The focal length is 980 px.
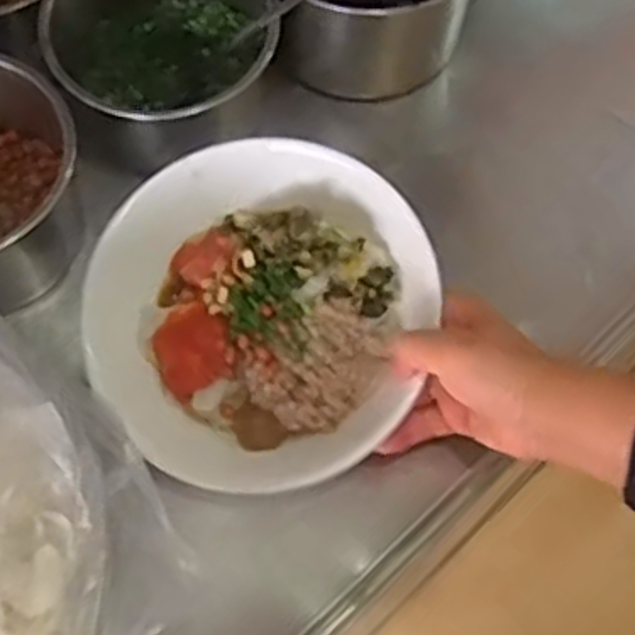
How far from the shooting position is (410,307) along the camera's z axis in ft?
1.78

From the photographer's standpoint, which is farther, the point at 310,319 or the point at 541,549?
the point at 541,549

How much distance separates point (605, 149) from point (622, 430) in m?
0.28

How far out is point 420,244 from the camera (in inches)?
21.10

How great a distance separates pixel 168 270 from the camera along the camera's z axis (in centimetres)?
58.0

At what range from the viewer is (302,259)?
0.54 m

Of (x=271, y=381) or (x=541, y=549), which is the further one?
(x=541, y=549)

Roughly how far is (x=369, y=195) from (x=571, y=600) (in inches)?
32.60

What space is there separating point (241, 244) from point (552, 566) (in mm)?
816

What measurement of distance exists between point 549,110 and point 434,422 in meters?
0.27

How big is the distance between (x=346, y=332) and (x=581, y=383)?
0.446 feet

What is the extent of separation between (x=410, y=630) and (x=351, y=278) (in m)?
0.81

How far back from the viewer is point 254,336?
529mm

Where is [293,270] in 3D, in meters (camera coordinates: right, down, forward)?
(-0.013, -0.027, 0.536)

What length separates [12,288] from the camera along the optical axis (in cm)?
58.7

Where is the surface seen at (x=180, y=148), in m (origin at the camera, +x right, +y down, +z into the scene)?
(-0.088, -0.109, 0.626)

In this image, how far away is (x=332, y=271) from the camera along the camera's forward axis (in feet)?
1.77

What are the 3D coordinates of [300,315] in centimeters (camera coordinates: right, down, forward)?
(-0.9, -0.1, 53.4)

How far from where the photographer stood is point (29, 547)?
45.6cm

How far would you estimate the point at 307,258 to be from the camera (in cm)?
53.6
